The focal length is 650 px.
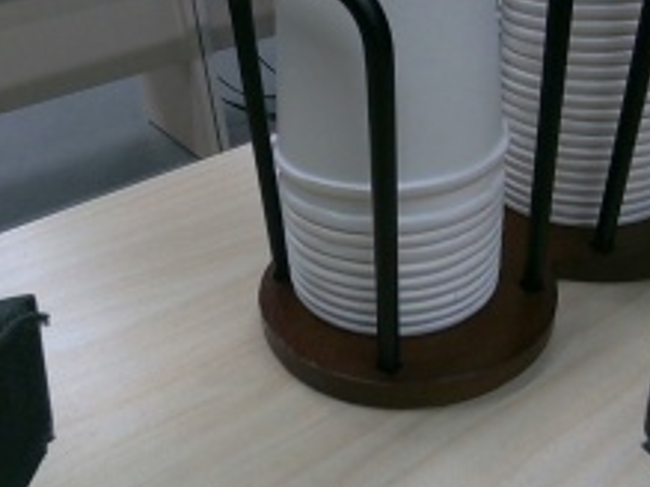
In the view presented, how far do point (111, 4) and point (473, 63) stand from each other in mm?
1430

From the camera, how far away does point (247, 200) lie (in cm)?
32.3

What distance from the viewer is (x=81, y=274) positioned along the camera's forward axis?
0.278 metres

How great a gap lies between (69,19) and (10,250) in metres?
1.264

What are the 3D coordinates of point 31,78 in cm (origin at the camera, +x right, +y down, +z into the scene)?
(-64.7, -36.2, 140.3)

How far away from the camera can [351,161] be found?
18.2cm

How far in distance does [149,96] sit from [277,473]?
6.097 ft

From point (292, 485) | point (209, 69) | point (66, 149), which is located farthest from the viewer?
point (66, 149)

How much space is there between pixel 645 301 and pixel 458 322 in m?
0.073

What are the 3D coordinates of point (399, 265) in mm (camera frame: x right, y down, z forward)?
(22, 7, 194)

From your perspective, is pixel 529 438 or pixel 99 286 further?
pixel 99 286

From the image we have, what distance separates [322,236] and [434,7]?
0.236 feet

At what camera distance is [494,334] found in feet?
0.682

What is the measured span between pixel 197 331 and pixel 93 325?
0.043 metres

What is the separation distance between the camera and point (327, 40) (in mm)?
169

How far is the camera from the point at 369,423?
0.195 m

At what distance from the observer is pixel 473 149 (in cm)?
18.7

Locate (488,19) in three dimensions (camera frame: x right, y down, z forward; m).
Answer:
(0.044, -0.061, 0.180)

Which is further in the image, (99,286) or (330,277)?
(99,286)

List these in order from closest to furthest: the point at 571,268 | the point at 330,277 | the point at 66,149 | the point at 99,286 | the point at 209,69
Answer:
the point at 330,277
the point at 571,268
the point at 99,286
the point at 209,69
the point at 66,149

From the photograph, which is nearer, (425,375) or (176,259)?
(425,375)

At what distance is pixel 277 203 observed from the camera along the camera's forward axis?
0.226 m

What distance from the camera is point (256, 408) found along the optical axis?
20.4 centimetres
